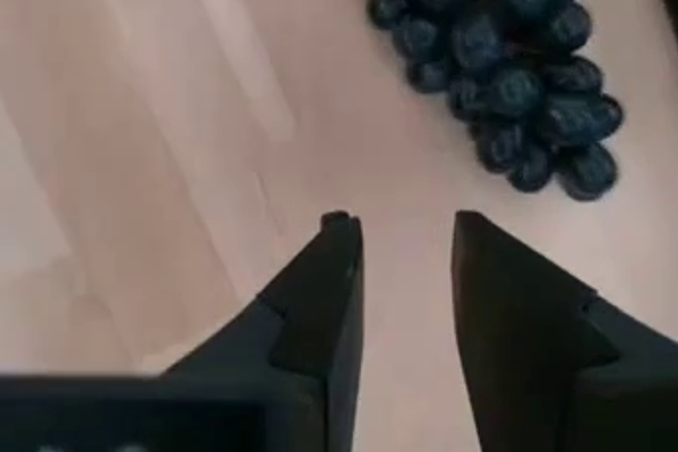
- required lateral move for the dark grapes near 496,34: right
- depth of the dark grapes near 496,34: 200 mm
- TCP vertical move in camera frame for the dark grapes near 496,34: up
